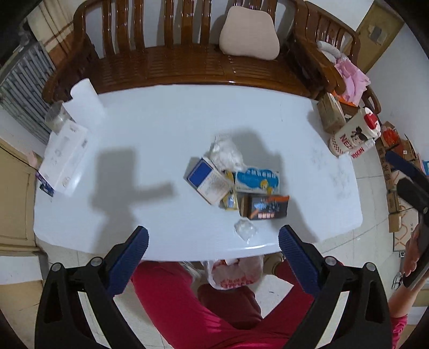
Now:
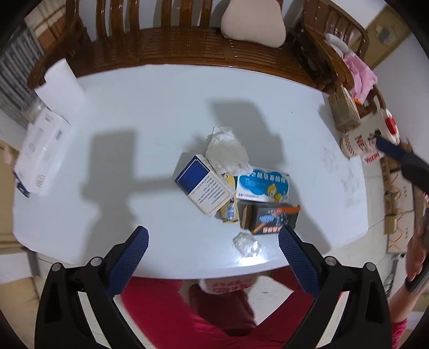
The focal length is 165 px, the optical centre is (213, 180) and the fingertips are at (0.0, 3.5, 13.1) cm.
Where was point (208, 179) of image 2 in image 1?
[212, 175]
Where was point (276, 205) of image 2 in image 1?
[268, 195]
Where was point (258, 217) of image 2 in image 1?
[253, 204]
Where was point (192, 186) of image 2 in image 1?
[200, 182]
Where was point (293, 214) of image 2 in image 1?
[283, 202]
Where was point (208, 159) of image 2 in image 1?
[212, 160]
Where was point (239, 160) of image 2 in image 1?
[236, 160]
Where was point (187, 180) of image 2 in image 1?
[195, 177]
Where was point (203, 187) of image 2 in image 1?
[208, 182]
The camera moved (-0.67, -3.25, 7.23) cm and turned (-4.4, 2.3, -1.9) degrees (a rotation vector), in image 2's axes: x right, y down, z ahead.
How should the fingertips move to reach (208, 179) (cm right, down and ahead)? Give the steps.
Same point in image 1: (212, 175)
Lens distortion: small
Corrected for the turn = (212, 175) rotated by (4.4, -2.3, 1.9) degrees = (206, 162)
Disparity in y = 162 - 179 = -17 px
Pixels from centre = 162 - 180 = -18 px
Depth = (focal length * move down - pixels from centre * move ahead) / disparity = (165 * (-3.25) - (-18) * 7.23) / (-17) = (-536.25 - (-130.14)) / (-17) = -406.11 / (-17) = 23.9 cm
Right of the camera = (x - centre x) * depth / focal length = (208 - 213) * 23.9 / 165 = -0.7 cm
Down from the camera = (y - centre y) * depth / focal length = (179 - 180) * 23.9 / 165 = -0.1 cm
Offset = (right, down, depth) - fingertips = (-0.7, -0.1, 23.9) - (0.0, 3.5, 13.1) = (-0.7, -3.6, 10.8) cm
Between the fingers? no
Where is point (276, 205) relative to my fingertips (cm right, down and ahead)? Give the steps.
Same point in image 1: (268, 195)
Lens distortion: small
Corrected for the turn = (268, 195) rotated by (4.4, -2.3, 1.9) degrees = (260, 184)
Disparity in y = 184 - 205 = -21 px
Pixels from centre = 184 - 180 = 4 px
Depth = (focal length * move down - pixels from centre * move ahead) / disparity = (165 * (-3.25) - 4 * 7.23) / (-21) = (-536.25 - 28.92) / (-21) = -565.17 / (-21) = 26.9 cm
Right of the camera: about 10.9 cm
Down from the camera: about 4.3 cm
Offset = (right, down, depth) - fingertips = (10.9, 4.3, 26.9) - (0.0, 3.5, 13.1) = (10.9, 0.8, 13.8) cm
Between the fingers? no
